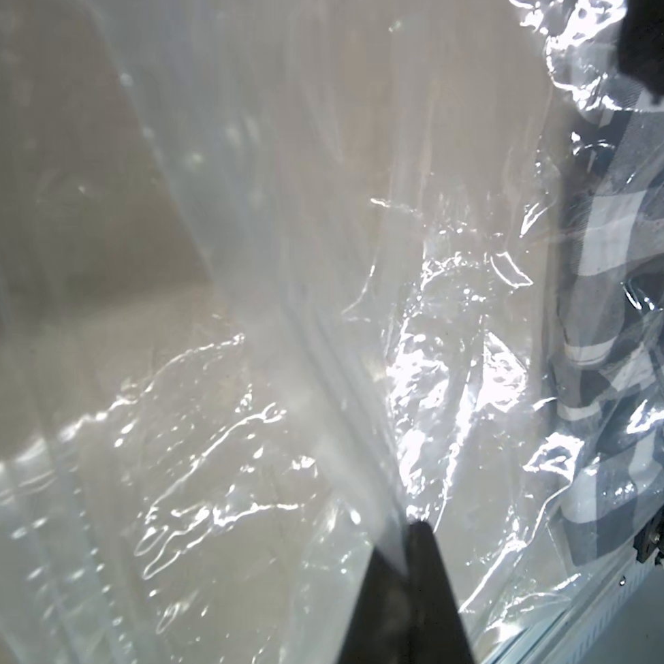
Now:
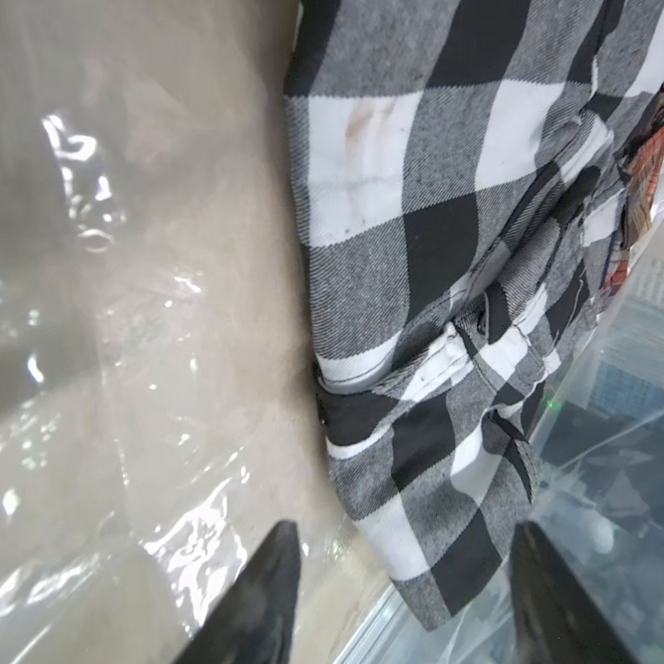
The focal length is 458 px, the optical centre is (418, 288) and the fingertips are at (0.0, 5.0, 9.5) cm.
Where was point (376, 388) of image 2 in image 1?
[600, 370]
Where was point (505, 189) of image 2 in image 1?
out of view
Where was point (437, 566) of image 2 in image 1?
[600, 521]
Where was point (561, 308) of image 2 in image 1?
out of view
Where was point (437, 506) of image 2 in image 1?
[614, 482]
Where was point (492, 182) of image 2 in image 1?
out of view
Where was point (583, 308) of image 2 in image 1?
out of view
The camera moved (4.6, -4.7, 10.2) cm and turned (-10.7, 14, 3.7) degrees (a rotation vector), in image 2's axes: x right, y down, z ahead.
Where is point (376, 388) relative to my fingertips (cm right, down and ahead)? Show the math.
Match in image 1: (600, 370)
Lens distortion: small
With the camera's turn undone = (600, 370) rotated by (10.7, -14, -3.7) degrees = (480, 273)
Parallax in y = 273 − 388 = -115 px
Pixels from centre = 273 − 288 = -15 px
Depth = (focal length × move down − pixels from centre × move ahead) / parallax = (458 × (-4.7) − (-15) × 10.2) / (-115) = (-2152.6 − (-153)) / (-115) = -1999.6 / (-115) = 17.4 cm
Right of the camera ≈ -1.6 cm
Down from the camera ≈ 3.6 cm
Offset = (right, down, depth) − fingertips = (-1.6, 3.6, 17.4) − (0.0, 5.0, 9.5) = (-1.6, -1.4, 7.9) cm
Between the fingers? no
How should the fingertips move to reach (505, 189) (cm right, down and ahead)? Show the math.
Match in image 1: out of view, so can't triangulate
Estimated depth ≈ 18.2 cm
Right of the camera ≈ 3.5 cm
Down from the camera ≈ -3.7 cm
Offset = (right, down, depth) − fingertips = (3.5, -3.7, 18.2) − (0.0, 5.0, 9.5) = (3.5, -8.7, 8.7) cm
Between the fingers? no
